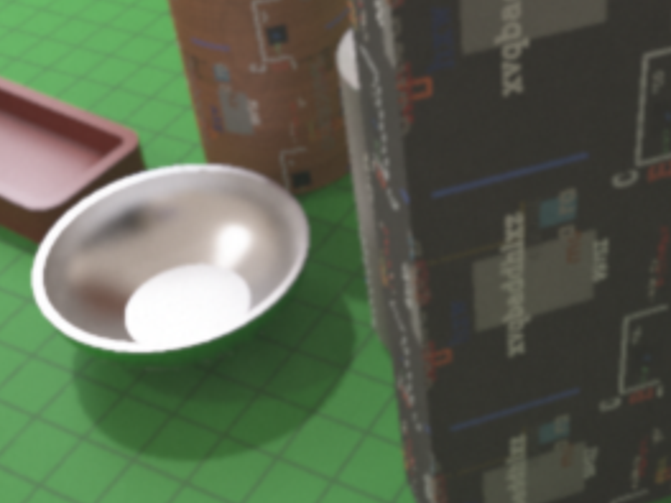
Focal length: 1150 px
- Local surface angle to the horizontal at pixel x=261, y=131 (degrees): 90
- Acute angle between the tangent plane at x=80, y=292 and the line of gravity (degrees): 47
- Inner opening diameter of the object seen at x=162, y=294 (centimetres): 9.6
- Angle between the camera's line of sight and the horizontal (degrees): 41
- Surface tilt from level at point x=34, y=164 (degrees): 0
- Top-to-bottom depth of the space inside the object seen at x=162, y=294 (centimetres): 2.9
